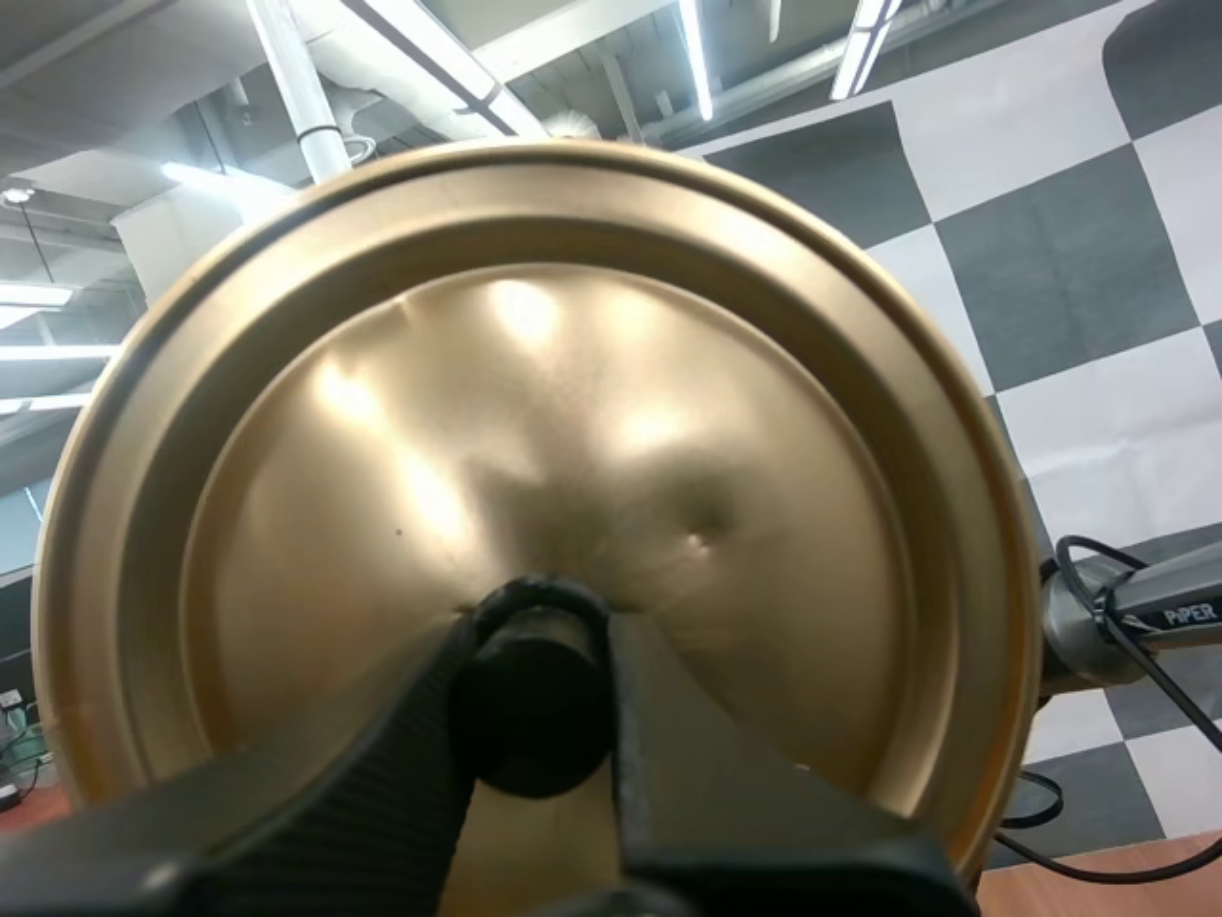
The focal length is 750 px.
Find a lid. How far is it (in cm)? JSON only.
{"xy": [596, 363], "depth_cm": 14.7}
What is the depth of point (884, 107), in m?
0.626
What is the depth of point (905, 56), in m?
5.001
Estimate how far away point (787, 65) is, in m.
4.428
